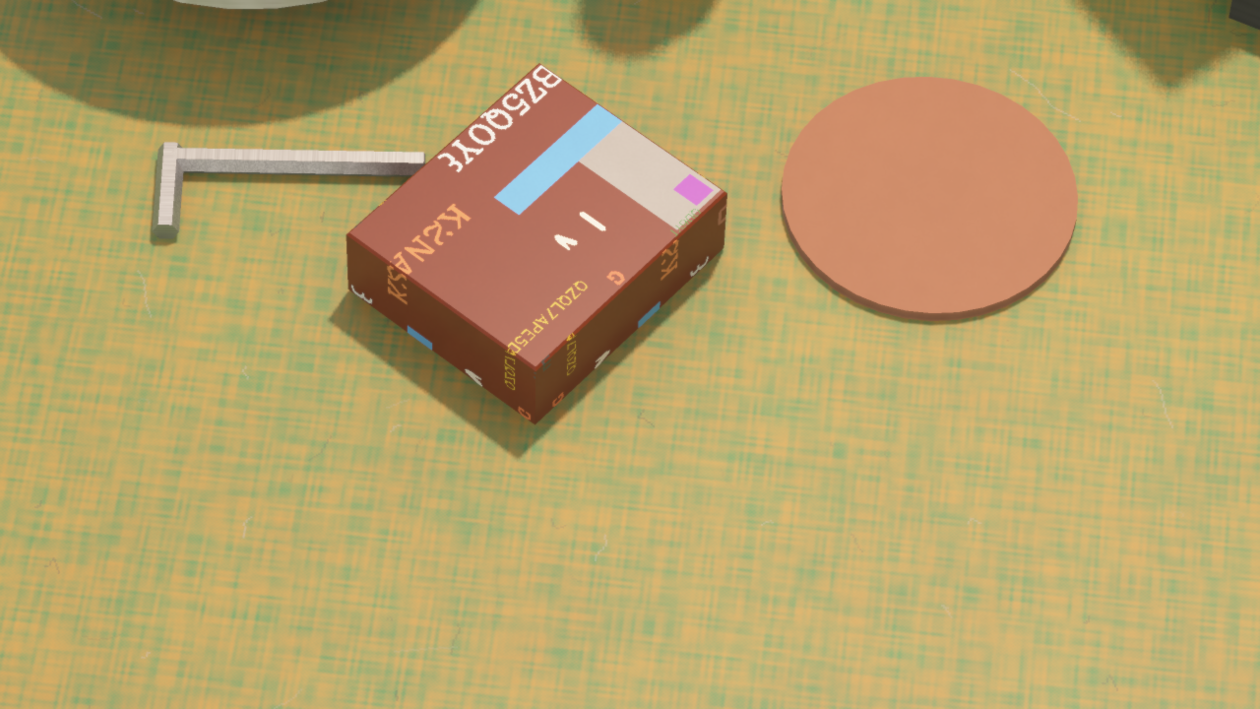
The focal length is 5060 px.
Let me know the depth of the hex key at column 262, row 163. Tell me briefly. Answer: Maybe 5.0 ft.
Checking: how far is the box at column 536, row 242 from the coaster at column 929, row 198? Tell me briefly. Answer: roughly 0.4 ft
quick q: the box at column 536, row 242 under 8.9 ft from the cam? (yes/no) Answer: Yes
